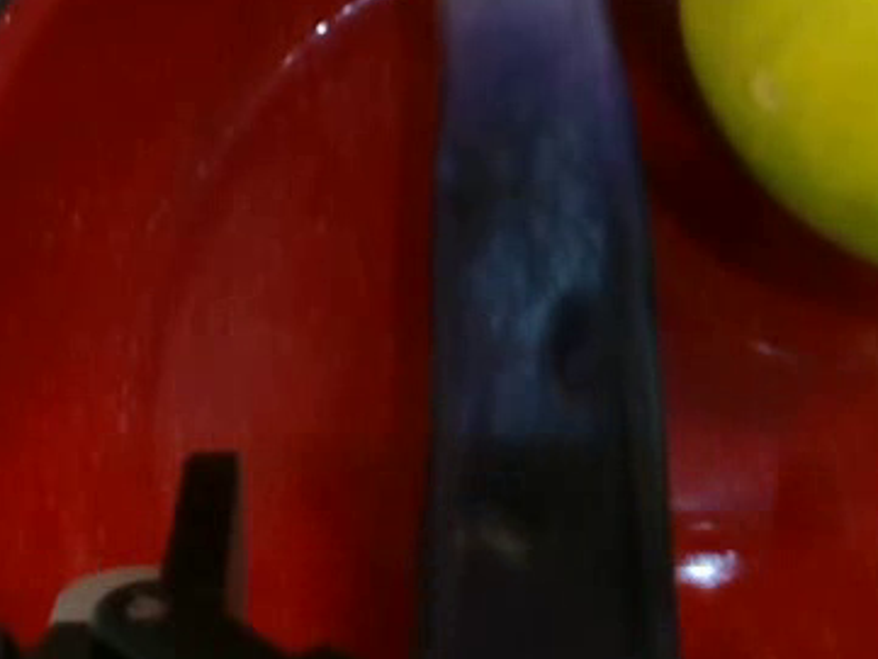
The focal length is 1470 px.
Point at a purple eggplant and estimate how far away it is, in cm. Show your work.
Location: (536, 387)
Endpoints: (434, 223), (646, 214)
Size in the image = sqrt((646 - 434)^2 + (223 - 214)^2) = 212 px
Actual size: about 3.0 cm
Depth = focal length * actual size / size in the image = 1470 * 3.0 / 212 = 20.8 cm
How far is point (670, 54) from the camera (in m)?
0.248
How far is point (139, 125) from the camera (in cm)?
24.9
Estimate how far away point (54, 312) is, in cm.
24.4
